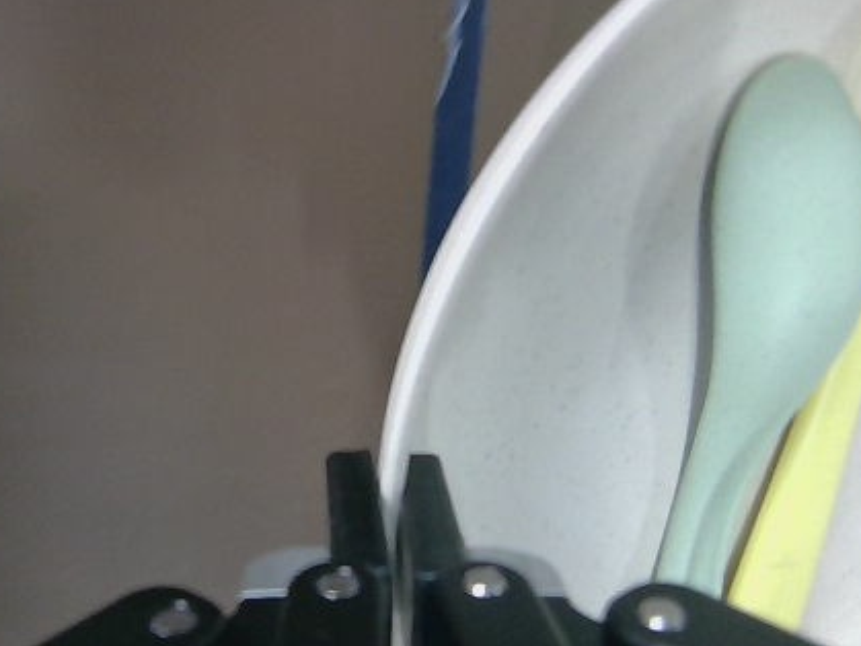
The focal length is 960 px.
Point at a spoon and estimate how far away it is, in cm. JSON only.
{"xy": [796, 198], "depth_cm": 15.7}
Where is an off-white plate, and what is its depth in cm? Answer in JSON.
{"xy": [549, 356], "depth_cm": 16.6}
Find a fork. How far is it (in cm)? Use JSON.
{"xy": [773, 583], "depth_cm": 19.7}
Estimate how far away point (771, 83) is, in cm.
15.8
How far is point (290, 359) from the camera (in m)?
0.210
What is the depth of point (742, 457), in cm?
17.6
